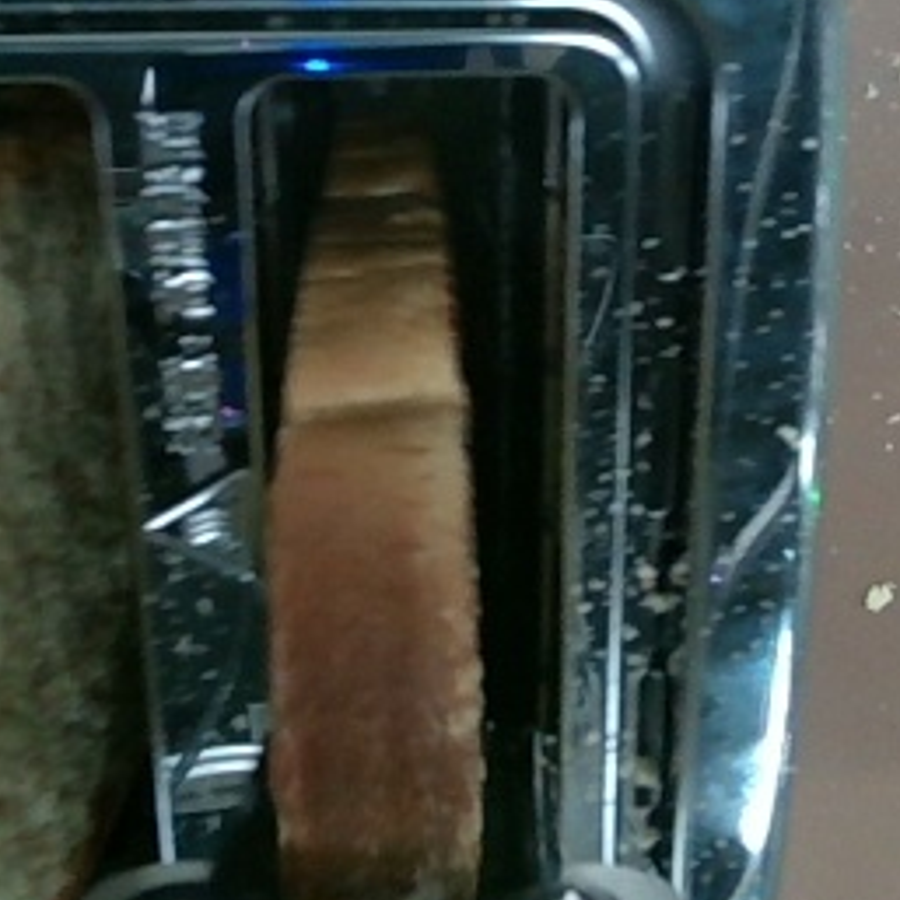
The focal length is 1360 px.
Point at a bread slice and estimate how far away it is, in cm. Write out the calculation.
Location: (383, 632)
Endpoints: (270, 631), (476, 624)
Span in the image = sqrt((476 - 270)^2 + (631 - 624)^2) = 206 px
True span: about 1.8 cm
Distance from the camera = focal length * true span / span in the image = 1360 * 1.8 / 206 = 11.9 cm
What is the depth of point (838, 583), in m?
0.382
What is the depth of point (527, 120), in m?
0.155
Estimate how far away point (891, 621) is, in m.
0.387
